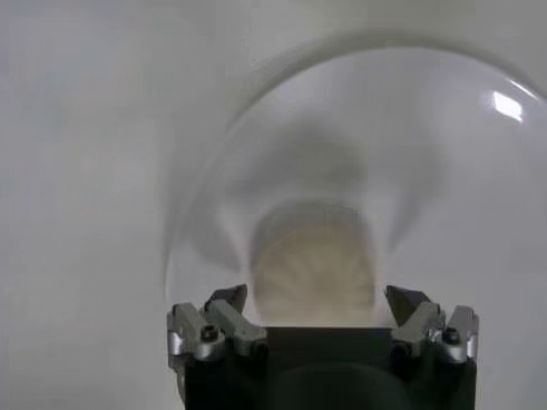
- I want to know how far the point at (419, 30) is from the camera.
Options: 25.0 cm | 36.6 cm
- 25.0 cm
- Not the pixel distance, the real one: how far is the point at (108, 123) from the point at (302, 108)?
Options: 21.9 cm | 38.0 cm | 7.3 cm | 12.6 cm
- 12.6 cm
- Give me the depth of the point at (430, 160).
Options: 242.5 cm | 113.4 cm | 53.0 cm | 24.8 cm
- 24.8 cm
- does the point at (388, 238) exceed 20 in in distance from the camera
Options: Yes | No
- No
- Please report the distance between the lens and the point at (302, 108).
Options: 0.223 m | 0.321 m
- 0.223 m
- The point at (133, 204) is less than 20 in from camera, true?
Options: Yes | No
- Yes
